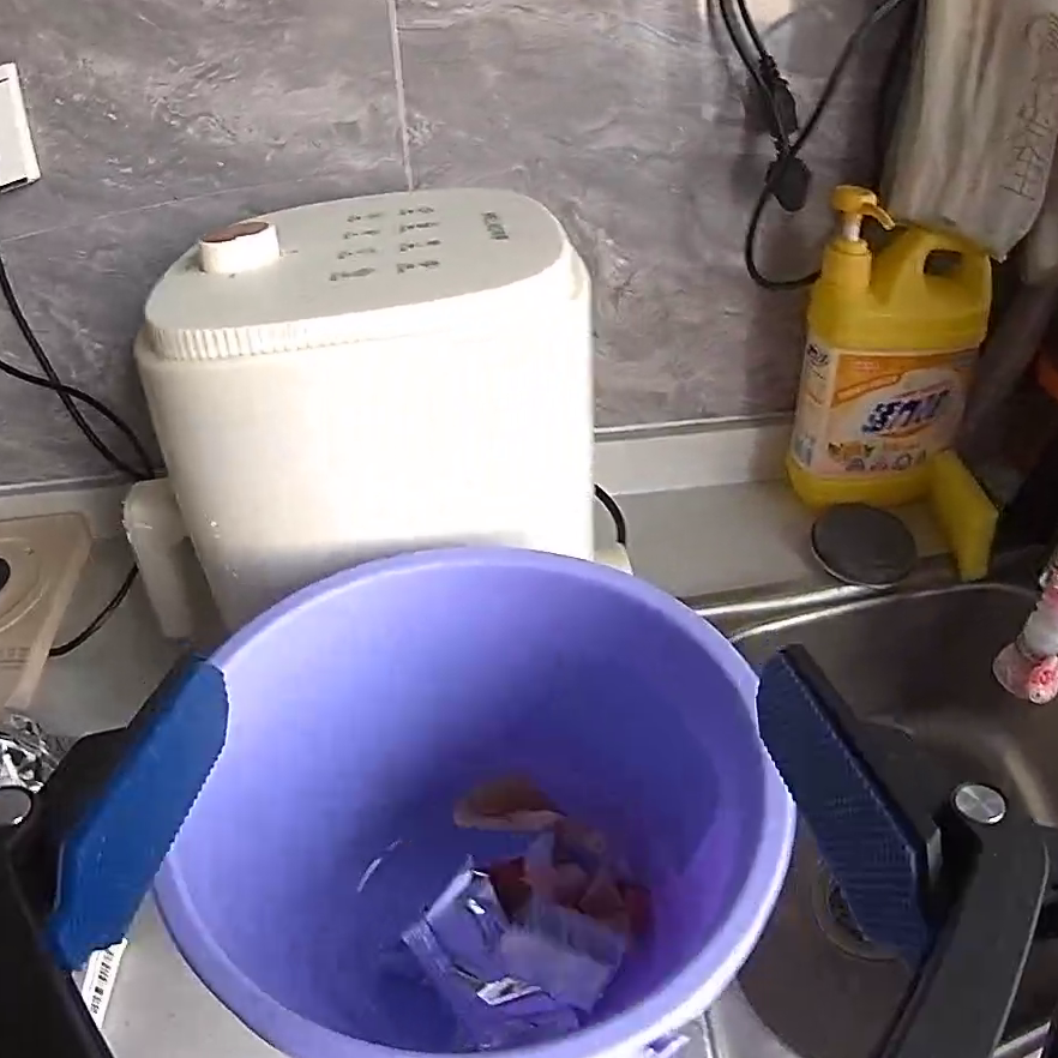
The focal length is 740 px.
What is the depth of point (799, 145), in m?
0.425
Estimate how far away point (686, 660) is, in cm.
23.5
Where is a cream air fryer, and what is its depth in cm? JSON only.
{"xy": [367, 378], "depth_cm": 25.7}
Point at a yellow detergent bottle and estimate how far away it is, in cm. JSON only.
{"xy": [900, 318], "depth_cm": 42.4}
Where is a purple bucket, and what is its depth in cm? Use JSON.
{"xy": [407, 680], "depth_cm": 28.6}
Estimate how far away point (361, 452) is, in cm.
27.1
